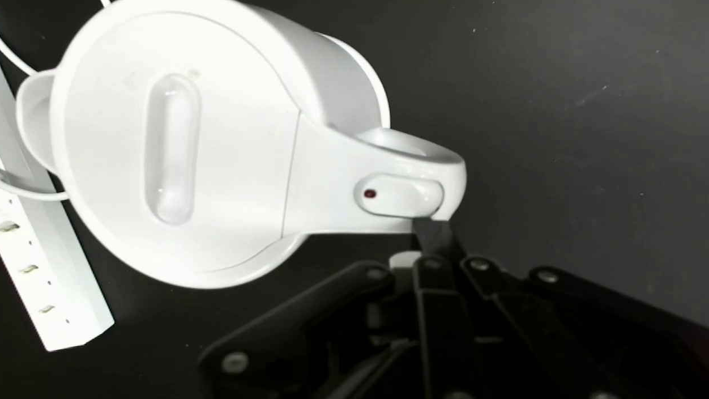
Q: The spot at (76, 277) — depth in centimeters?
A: 41.3 centimeters
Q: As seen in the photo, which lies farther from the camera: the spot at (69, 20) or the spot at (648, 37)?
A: the spot at (69, 20)
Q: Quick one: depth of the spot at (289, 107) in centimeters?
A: 15.5 centimeters
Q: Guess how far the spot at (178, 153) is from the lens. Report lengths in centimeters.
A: 16.8 centimeters
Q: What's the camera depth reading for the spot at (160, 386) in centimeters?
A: 44.4 centimeters
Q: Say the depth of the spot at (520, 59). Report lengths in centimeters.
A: 29.7 centimeters
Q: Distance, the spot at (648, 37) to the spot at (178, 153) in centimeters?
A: 30.5 centimeters
